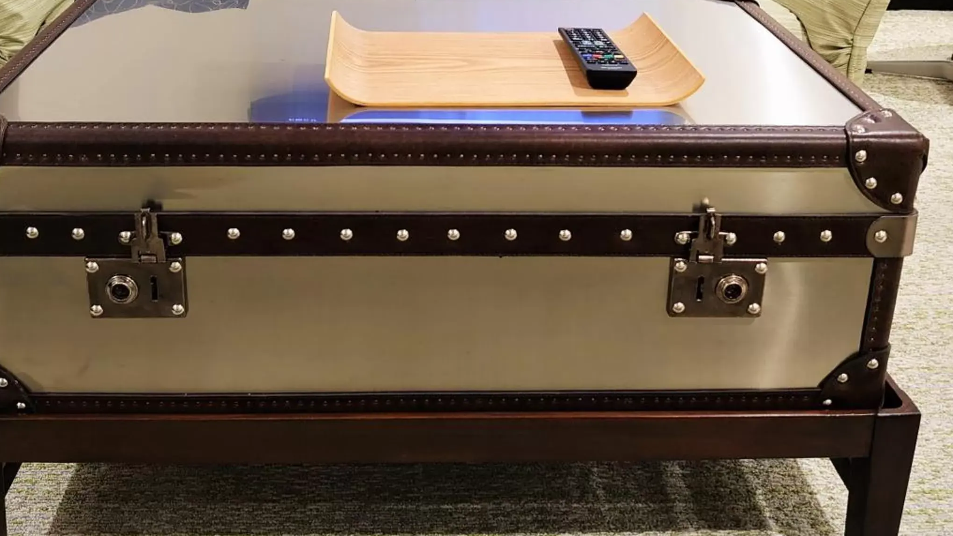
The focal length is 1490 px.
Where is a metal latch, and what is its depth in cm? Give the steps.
Pixel: (714, 274)
Edge pixels: (702, 204), (734, 315)
Apparent size = sqrt((734 - 702)**2 + (315 - 204)**2) = 116 px
True size ~ 11.4 cm
Distance = focal length * true size / apparent size = 1490 * 11.4 / 116 = 146.4 cm
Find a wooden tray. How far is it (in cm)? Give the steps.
Pixel: (498, 69)
Edge pixels: (326, 66), (700, 74)
Apparent size = sqrt((700 - 326)**2 + (74 - 66)**2) = 374 px
True size ~ 40.8 cm
Distance = focal length * true size / apparent size = 1490 * 40.8 / 374 = 162.5 cm
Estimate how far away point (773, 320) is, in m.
1.485
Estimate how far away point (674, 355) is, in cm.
149.7
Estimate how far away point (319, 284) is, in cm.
146.2
